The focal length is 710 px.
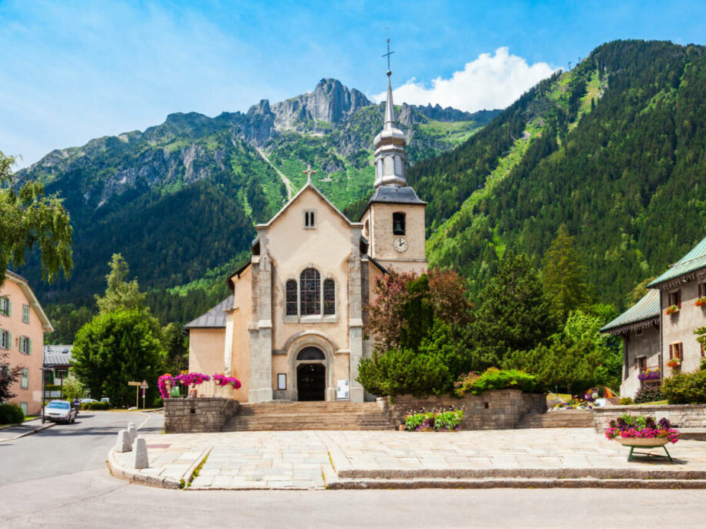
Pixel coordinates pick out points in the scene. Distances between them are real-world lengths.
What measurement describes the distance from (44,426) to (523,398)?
23775 mm

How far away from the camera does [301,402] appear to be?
3460 cm

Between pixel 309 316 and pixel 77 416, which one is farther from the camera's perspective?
pixel 77 416

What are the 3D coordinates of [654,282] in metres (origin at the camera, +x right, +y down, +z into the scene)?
(14.90, 0.90, 35.14)

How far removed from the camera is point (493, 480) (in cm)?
1442

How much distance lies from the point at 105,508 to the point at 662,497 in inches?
394

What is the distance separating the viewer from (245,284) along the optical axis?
41431mm

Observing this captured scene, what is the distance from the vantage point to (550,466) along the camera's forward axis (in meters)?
15.4

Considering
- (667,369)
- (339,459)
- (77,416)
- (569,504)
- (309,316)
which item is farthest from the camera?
(77,416)

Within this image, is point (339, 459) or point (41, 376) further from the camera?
point (41, 376)

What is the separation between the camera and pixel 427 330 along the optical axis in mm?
31477

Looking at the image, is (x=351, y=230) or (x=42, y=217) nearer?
(x=42, y=217)

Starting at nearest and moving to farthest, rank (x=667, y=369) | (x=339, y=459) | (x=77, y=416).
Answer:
(x=339, y=459)
(x=667, y=369)
(x=77, y=416)

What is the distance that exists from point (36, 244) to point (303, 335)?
49.7 ft

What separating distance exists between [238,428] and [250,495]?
17040 mm

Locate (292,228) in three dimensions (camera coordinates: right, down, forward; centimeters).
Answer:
(-349, -208, 4103)

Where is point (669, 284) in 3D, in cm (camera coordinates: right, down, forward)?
(1494, 97, 3361)

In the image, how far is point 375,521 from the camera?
11130 millimetres

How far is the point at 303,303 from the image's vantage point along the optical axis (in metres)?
40.2

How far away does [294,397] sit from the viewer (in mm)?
39059

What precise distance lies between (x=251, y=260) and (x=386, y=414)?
1356 centimetres

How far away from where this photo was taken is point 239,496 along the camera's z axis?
13.0 metres

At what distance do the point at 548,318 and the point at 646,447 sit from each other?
30509 mm
